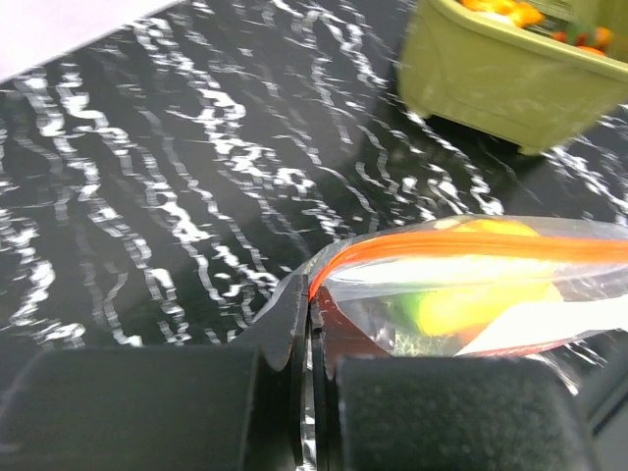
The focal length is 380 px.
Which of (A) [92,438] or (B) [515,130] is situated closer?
(A) [92,438]

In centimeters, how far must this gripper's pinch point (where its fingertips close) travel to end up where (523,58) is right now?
33.6

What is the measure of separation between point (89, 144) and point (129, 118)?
0.06 m

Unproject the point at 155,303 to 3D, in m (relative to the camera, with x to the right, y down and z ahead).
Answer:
(-0.168, 0.068, 0.401)

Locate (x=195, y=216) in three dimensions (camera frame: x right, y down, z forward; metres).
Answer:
(-0.137, -0.026, 0.437)

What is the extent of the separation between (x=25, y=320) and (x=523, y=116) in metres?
0.57

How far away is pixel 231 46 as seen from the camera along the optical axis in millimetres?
522

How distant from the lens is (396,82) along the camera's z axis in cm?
51.9

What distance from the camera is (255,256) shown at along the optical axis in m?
0.42

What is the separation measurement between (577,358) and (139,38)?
26.34 inches

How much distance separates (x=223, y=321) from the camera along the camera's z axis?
0.40 metres

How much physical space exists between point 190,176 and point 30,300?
21.2cm

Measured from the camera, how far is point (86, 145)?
0.46 m

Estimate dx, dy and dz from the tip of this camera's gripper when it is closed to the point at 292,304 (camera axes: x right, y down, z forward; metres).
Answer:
(-0.005, 0.000, -0.039)

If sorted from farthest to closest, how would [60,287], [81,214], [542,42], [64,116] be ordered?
[64,116], [81,214], [60,287], [542,42]

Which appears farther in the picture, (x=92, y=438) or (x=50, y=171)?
(x=50, y=171)

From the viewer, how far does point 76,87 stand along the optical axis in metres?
0.48

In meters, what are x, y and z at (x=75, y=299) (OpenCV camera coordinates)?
(-0.252, 0.064, 0.397)

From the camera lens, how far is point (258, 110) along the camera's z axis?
490 millimetres

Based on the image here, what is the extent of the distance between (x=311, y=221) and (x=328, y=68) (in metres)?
0.23

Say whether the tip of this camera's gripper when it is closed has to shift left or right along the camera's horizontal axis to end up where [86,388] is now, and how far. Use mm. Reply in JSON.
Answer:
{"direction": "left", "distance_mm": 18}

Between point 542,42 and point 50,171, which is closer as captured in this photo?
point 542,42

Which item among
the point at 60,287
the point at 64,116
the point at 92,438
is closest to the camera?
the point at 92,438

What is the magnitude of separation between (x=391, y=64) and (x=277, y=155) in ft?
0.71

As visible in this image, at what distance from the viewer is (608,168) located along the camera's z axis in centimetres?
49.7

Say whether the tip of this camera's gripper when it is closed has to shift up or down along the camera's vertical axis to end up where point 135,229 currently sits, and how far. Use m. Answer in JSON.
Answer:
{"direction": "up", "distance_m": 0.031}

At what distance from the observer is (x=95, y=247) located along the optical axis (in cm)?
41.7
